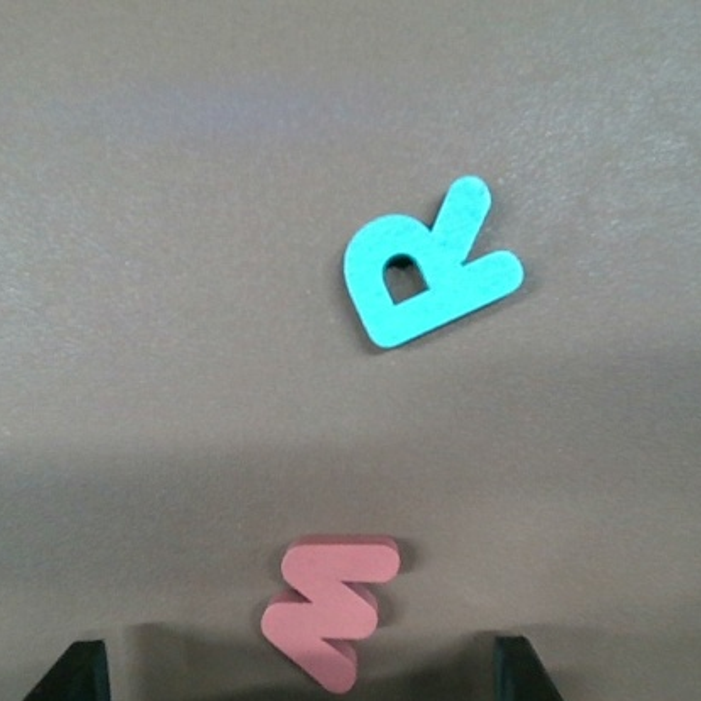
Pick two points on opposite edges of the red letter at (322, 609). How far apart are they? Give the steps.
Real size ≈ 3.2 cm
Edges: (300, 667), (350, 539)
Apparent size = √((350 − 300)² + (667 − 539)²) = 137 px
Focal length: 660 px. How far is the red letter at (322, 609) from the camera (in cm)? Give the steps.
Distance from the camera = focal length × real size / apparent size = 660 × 3.2 / 137 = 15.4 cm
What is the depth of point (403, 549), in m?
0.150
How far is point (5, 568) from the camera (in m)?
0.156
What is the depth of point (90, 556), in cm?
15.5
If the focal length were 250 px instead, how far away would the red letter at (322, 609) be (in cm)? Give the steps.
Distance from the camera = focal length × real size / apparent size = 250 × 3.2 / 137 = 5.8 cm
